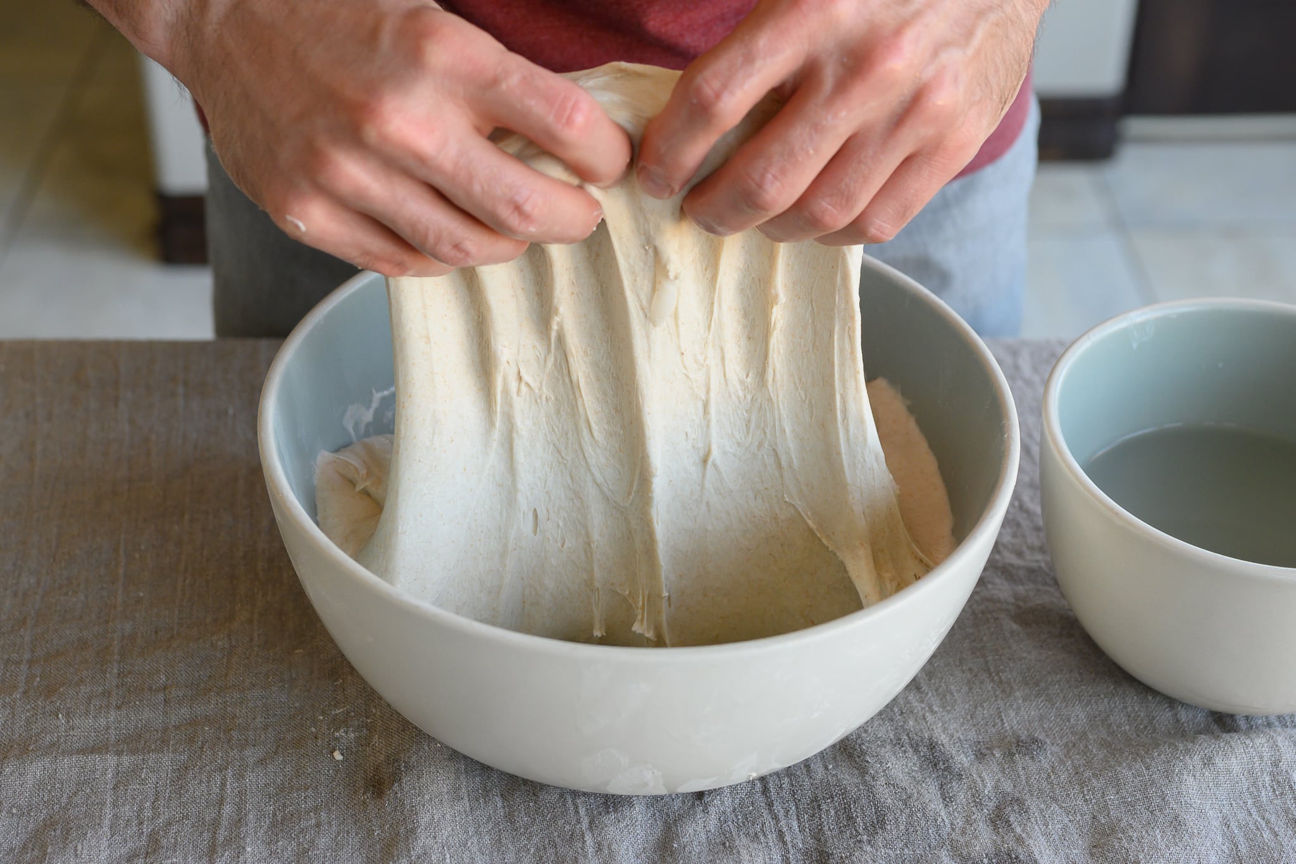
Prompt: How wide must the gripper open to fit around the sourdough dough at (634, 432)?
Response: 7.1 inches

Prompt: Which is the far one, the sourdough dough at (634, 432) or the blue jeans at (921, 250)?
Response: the blue jeans

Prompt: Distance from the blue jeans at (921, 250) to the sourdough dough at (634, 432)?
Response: 11.2 inches

